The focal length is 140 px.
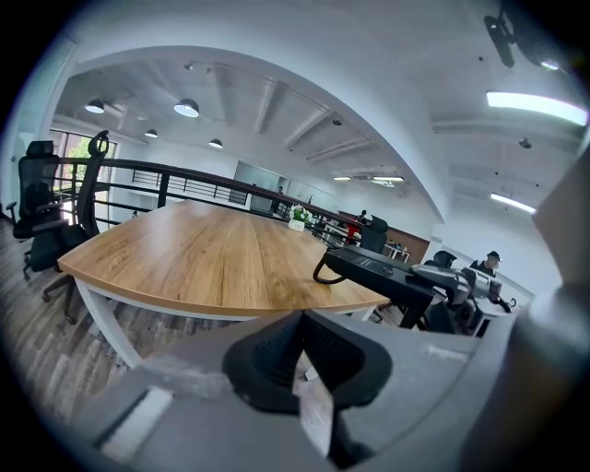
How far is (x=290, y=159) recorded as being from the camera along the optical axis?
17.318 feet

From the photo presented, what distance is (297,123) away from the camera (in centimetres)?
361.3

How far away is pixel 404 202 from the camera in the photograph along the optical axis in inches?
160.94

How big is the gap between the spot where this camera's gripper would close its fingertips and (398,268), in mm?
228

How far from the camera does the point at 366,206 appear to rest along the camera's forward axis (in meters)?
5.117

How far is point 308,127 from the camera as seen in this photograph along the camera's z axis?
3.432 m

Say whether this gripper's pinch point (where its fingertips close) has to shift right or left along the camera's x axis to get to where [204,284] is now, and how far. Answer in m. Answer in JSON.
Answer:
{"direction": "left", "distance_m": 0.204}

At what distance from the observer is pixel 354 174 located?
16.054 feet

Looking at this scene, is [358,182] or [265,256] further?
[358,182]

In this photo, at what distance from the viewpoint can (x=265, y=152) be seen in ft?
16.096

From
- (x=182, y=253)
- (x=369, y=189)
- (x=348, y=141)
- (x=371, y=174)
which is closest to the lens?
(x=182, y=253)

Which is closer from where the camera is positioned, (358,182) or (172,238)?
(172,238)

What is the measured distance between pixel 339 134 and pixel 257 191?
3664 millimetres

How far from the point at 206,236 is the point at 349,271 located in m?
0.481

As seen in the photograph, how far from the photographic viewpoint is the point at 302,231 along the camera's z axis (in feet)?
3.559

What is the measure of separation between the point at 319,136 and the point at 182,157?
5.006m

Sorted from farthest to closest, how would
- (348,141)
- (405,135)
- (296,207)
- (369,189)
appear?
(369,189), (348,141), (405,135), (296,207)

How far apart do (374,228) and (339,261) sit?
153.6 centimetres

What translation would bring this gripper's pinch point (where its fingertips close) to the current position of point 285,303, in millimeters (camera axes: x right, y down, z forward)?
(-34, 93, 182)

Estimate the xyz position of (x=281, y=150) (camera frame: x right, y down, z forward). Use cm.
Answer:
(-62.6, -351.1, 503.8)

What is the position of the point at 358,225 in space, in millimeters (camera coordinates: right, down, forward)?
(753, -156, 1637)

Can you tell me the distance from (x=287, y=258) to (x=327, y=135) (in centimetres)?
455.2

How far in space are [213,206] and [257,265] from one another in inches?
31.18

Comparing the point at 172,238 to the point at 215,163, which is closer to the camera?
the point at 172,238

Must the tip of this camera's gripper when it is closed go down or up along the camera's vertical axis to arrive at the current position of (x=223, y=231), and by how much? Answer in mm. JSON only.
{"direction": "up", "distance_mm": 79}

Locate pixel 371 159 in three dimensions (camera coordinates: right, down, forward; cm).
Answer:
(237.6, -248.8, 378.2)

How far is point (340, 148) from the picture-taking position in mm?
3883
